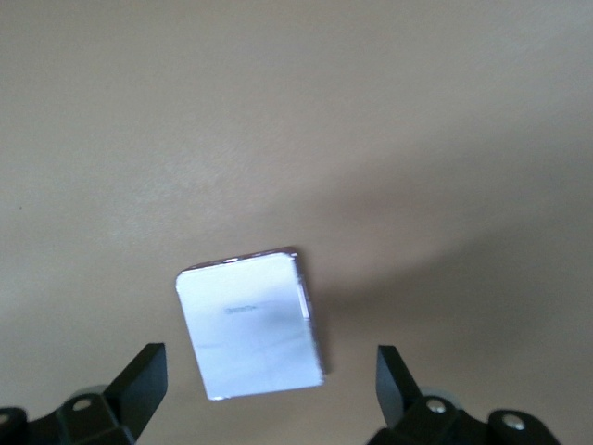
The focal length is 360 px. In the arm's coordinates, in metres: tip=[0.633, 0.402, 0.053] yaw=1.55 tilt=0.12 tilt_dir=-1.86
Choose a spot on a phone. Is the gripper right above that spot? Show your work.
Phone: pixel (251, 324)
Going straight down, the gripper lands at: (288, 320)
Gap right in the image ≈ -0.022 m
Gap up in the image ≈ -0.004 m
Image right, in the arm's axes = (cos(yaw), sin(yaw)) = (cos(1.55), sin(1.55)) = (0.021, 1.000)
Image up, in the arm's axes = (-sin(yaw), cos(yaw)) = (-1.000, 0.021)
Move = gap right × image right + gap up × image up = -0.022 × (0.021, 1.000) + (-0.004) × (-1.000, 0.021) = (0.004, -0.022) m
Target = tip + move = (0.633, 0.402) + (0.004, -0.022) = (0.637, 0.380) m
Distance to move = √(0.004² + (-0.022)²) = 0.022 m
Lined up (within 0.02 m)? 0.022 ≥ 0.02, so no
